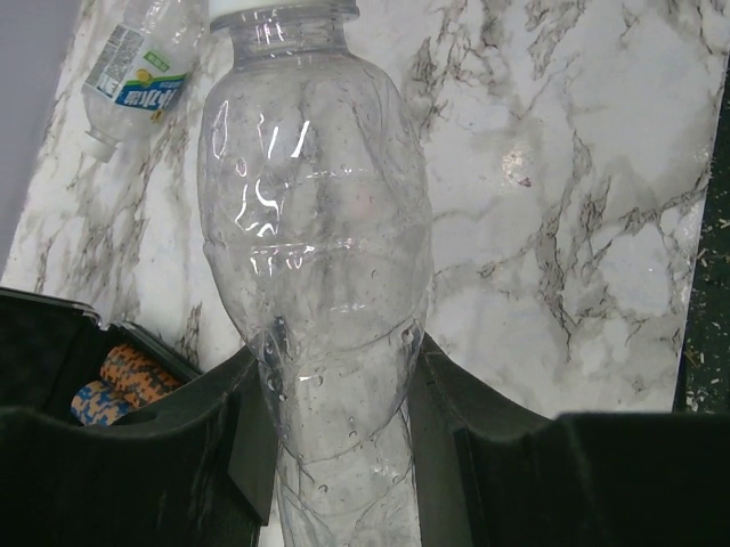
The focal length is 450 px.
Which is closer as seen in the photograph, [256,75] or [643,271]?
[256,75]

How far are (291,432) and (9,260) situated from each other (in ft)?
2.06

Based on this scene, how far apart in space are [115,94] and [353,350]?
45.3 centimetres

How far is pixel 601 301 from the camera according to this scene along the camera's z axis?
28.8 centimetres

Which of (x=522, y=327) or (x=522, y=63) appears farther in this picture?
(x=522, y=63)

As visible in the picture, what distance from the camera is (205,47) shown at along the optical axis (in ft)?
1.55

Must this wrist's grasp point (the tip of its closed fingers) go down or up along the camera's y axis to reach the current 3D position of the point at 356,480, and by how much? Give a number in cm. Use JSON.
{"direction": "down", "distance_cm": 2.8}

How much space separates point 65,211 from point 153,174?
5.60 inches

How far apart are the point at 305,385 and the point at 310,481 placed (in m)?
0.03

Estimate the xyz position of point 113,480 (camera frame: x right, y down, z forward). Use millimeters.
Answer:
(-29, 23, 50)

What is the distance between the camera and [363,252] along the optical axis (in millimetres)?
86

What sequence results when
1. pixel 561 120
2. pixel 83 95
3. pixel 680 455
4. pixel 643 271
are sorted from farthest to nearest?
pixel 83 95 → pixel 561 120 → pixel 643 271 → pixel 680 455

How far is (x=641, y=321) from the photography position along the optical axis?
0.28 meters

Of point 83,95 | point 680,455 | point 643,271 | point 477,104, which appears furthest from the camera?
point 83,95

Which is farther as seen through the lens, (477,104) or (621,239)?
(477,104)

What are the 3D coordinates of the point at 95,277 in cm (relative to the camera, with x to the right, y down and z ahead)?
(-29.7, -0.2, 48.3)

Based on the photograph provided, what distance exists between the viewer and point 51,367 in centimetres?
40.8

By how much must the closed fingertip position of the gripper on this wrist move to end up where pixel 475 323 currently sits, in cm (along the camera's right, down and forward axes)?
(8.2, 1.3, 16.8)

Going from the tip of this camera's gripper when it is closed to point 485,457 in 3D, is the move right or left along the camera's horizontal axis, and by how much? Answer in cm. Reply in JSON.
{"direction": "right", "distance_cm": 2.0}

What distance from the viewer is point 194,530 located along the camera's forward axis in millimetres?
71

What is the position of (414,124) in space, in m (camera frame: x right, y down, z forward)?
(0.038, -0.125, 0.361)

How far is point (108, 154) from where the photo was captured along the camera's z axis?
1.519 feet

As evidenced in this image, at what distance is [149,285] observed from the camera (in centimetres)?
44.8

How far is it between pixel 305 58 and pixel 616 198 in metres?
0.27

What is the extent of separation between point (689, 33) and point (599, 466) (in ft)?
1.21

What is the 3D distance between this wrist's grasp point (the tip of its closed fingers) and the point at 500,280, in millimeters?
194

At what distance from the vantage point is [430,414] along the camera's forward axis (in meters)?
0.10
